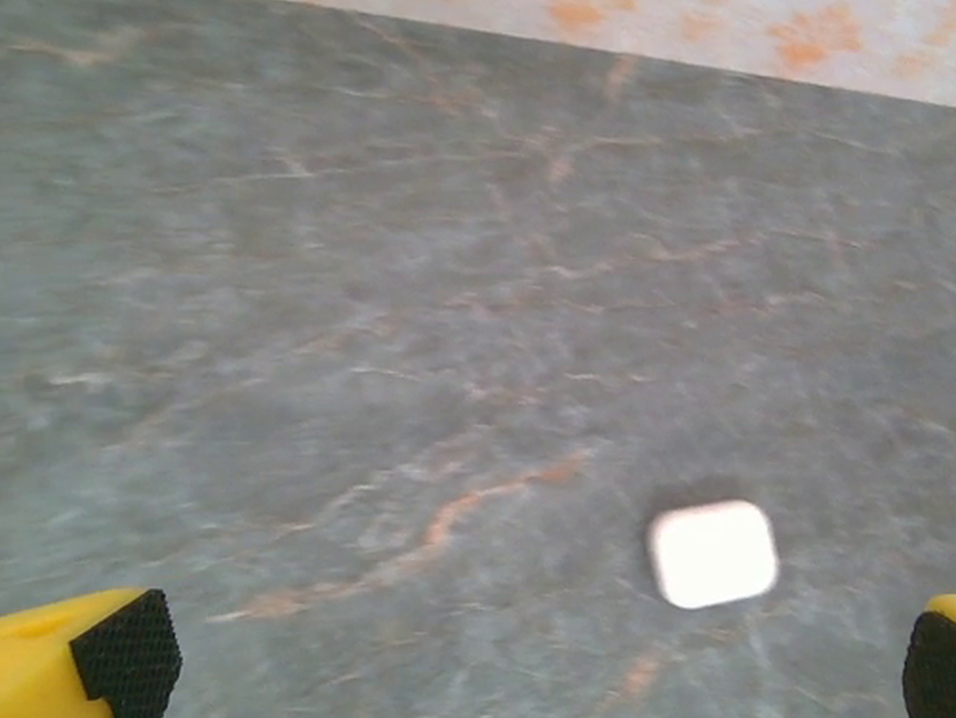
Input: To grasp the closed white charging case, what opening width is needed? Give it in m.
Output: approximately 0.060 m
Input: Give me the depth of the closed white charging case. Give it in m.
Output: approximately 0.344 m
